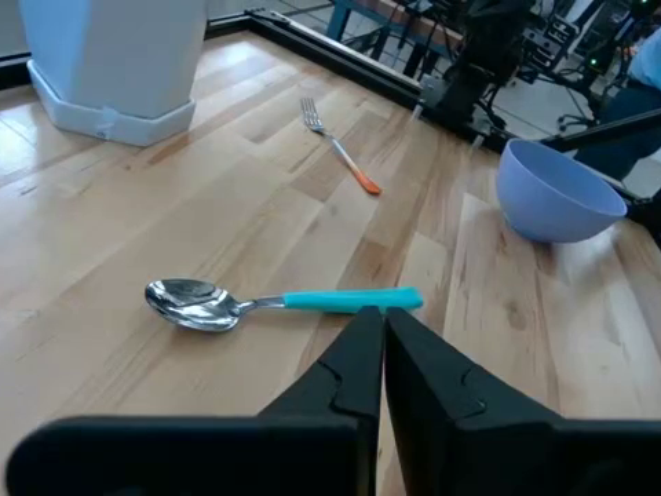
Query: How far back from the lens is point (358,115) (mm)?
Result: 618 mm
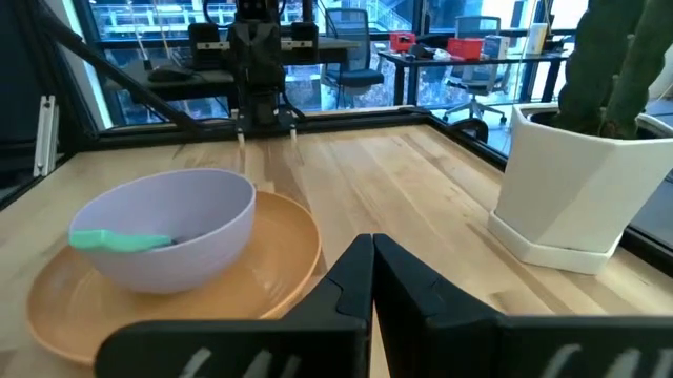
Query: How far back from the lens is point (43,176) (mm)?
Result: 564 mm
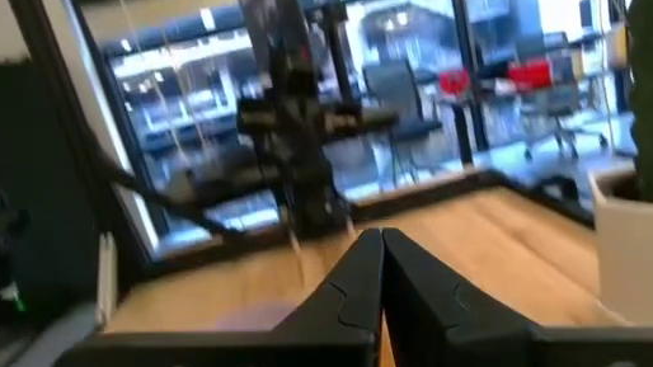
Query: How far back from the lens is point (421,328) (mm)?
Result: 69 mm
